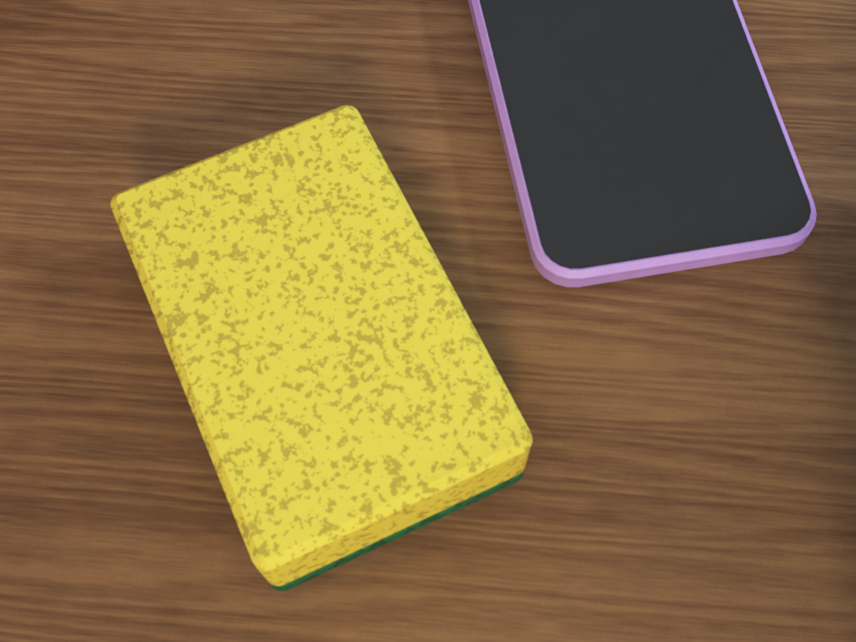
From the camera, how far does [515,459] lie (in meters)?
0.224

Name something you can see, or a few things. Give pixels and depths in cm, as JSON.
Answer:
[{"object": "sponge", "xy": [319, 346], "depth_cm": 23.0}]

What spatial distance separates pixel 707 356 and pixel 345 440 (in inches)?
3.86

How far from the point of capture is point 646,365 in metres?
0.259

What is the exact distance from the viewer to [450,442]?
0.725 feet

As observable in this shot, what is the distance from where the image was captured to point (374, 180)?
248 mm

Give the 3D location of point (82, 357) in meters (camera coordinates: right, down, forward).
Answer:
(-0.088, 0.009, 0.260)

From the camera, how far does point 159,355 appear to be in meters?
0.261

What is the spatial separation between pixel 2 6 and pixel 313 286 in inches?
5.92

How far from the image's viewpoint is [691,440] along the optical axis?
0.823ft

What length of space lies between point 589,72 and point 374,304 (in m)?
0.101

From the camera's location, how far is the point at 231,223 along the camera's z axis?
0.244 meters

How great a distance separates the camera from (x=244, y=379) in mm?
227

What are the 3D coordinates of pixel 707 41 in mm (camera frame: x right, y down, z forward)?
(79, -79, 290)

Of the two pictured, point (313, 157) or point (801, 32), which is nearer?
point (313, 157)

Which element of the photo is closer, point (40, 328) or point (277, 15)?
point (40, 328)

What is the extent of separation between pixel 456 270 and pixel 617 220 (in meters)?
0.044

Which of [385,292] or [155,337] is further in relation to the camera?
[155,337]
